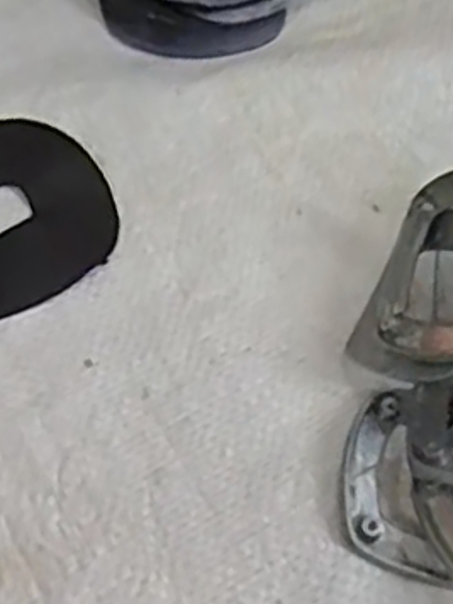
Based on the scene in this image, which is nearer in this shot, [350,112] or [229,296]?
[229,296]

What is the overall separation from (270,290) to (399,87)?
10.4cm

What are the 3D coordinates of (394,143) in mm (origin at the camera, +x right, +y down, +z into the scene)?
(64, -61, 361)

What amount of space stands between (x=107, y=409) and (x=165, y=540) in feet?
0.145

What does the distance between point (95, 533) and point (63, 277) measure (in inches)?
3.37

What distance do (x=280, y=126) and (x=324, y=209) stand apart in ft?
0.129

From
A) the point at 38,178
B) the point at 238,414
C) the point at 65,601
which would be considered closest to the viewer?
the point at 65,601

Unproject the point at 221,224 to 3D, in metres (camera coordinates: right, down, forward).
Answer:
(-0.002, -0.028, 0.342)

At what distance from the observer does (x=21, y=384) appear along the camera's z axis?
12.12 inches

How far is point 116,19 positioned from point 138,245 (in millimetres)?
112

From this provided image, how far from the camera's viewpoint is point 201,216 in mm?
344

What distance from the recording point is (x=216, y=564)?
28.4 cm

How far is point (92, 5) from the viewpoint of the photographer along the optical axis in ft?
1.292

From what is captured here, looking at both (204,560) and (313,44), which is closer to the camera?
(204,560)

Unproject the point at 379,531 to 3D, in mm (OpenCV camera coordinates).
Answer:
(45, 67, 285)

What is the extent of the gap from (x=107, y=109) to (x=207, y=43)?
0.170 feet

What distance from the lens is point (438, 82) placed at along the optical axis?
36.8 cm

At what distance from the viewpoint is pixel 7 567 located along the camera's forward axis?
0.282 metres

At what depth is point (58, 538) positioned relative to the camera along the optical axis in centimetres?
28.7

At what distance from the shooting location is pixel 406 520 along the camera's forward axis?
11.51 inches

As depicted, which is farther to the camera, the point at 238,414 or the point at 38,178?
the point at 38,178

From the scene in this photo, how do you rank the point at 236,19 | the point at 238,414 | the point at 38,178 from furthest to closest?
the point at 236,19
the point at 38,178
the point at 238,414

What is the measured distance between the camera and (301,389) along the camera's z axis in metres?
0.311
